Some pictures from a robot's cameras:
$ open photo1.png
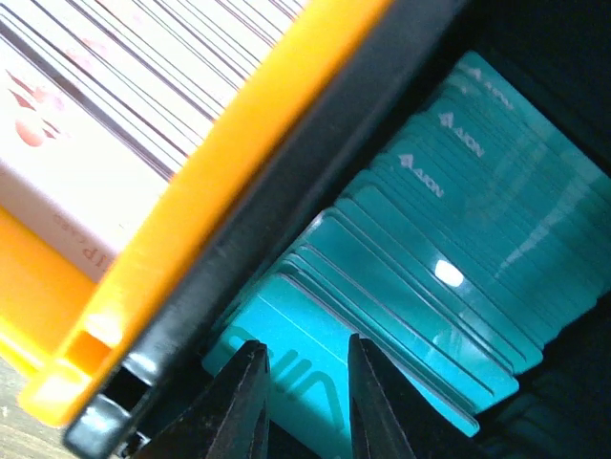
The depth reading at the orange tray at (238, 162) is 6 cm.
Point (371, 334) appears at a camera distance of 12 cm.
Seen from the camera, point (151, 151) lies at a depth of 12 cm.
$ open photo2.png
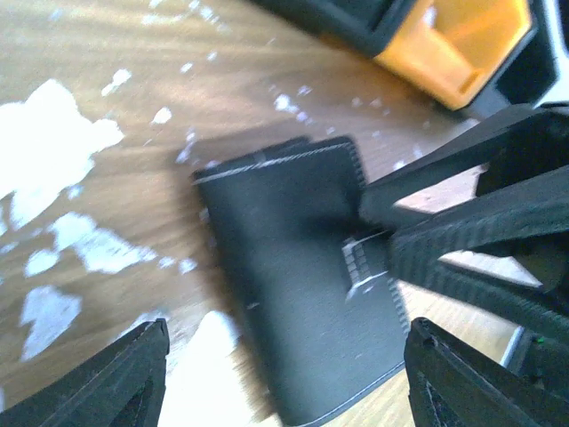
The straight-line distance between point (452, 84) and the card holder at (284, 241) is 19 cm.
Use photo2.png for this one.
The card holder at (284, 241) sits 13 cm from the camera.
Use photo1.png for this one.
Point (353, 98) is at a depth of 6 cm.
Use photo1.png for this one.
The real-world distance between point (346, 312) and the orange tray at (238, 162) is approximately 8 cm.
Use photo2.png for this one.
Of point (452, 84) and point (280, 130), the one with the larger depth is point (452, 84).
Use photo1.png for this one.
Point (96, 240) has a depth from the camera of 13 cm.
